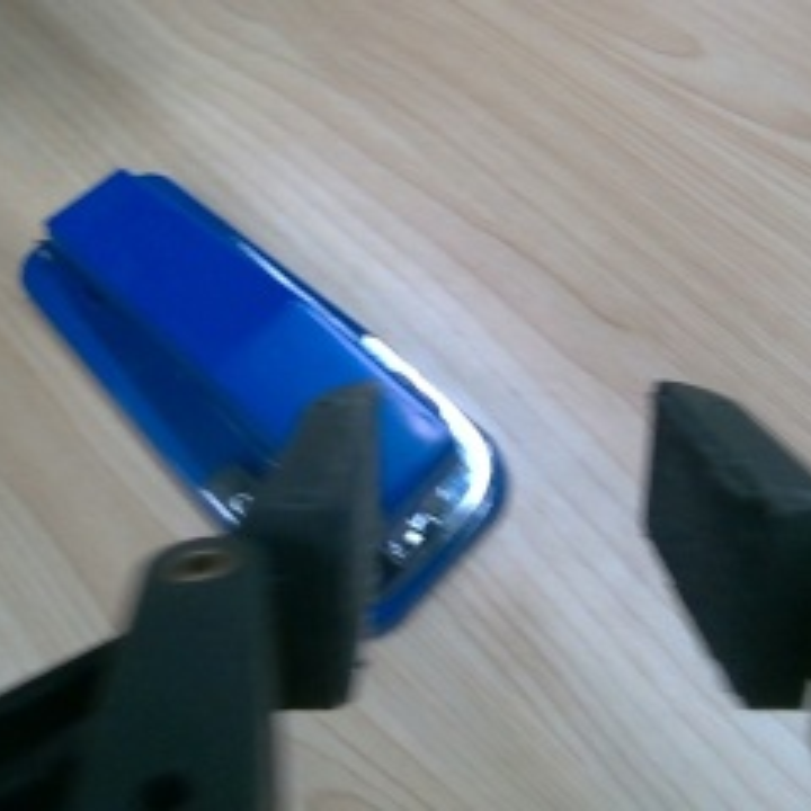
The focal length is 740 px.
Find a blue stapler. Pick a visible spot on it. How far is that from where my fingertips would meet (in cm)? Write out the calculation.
Where the fingertips would meet: pixel (516, 447), depth ≈ 11.2 cm
Blue stapler: pixel (214, 346), depth ≈ 17.0 cm
Forward = object depth - fingertip depth = 17.0 - 11.2 = 5.8 cm
Right of the fingertips ≈ -6.5 cm
Down from the fingertips ≈ -2.0 cm
Distance = √(forward² + right² + down²) = √(5.8² + (-6.5)² + (-2.0)²) = 8.9 cm
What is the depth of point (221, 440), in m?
0.17
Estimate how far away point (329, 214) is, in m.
0.21
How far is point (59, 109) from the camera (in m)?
0.22
